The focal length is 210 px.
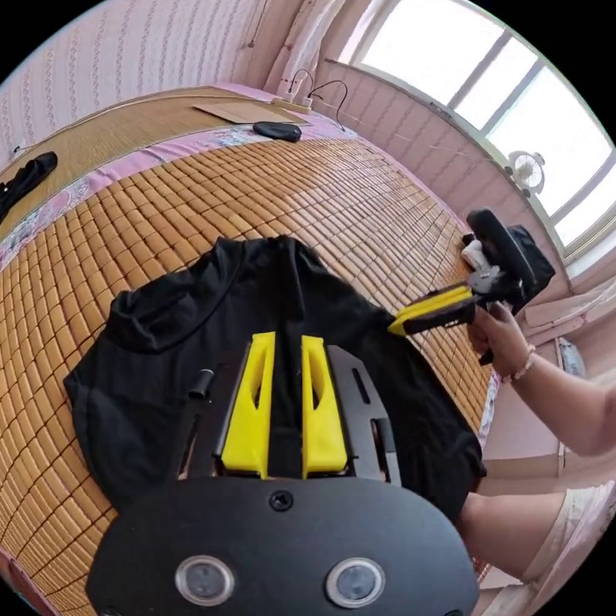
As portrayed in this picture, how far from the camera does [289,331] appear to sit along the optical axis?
27.3 centimetres

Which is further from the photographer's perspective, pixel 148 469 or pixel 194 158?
pixel 194 158

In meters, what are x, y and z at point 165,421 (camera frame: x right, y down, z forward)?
(-0.149, 0.117, 0.169)

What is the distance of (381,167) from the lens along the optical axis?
736mm

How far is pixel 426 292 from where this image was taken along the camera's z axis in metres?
0.433

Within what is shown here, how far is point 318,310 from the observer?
0.989 feet

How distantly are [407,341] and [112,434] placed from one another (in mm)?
418

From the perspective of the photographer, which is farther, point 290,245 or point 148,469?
point 290,245

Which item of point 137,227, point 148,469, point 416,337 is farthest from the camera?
point 416,337

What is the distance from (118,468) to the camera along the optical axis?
11.8 centimetres

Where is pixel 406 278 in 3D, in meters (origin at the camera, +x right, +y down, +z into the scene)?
(0.210, -0.065, 0.428)

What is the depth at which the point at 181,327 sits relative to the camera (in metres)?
0.217

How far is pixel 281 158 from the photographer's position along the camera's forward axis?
19.37 inches

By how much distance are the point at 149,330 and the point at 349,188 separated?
56.1 cm

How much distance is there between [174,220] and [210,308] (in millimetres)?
183

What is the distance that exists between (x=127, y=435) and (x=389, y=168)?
1.096m

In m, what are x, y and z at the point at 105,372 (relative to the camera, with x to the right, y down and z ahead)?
(-0.224, 0.065, 0.159)

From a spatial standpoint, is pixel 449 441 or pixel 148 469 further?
pixel 449 441

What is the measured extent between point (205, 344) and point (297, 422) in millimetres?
142

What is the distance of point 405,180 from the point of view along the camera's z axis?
2.538ft

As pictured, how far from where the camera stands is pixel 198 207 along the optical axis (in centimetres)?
32.0

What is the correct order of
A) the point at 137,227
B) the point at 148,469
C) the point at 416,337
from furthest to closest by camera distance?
the point at 416,337, the point at 137,227, the point at 148,469

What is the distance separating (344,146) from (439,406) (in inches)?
35.86
